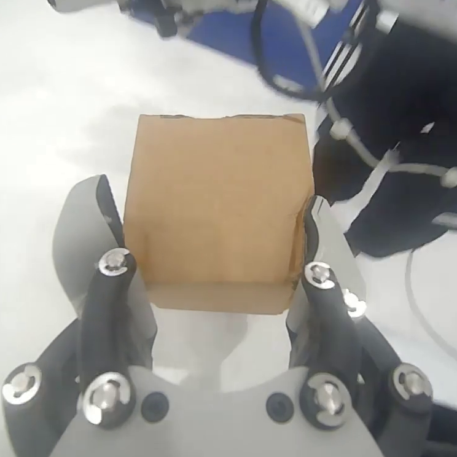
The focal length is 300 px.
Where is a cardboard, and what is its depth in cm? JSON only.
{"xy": [217, 193], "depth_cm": 12.6}
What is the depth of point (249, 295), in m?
0.12
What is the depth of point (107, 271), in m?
0.09
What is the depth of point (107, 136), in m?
0.31
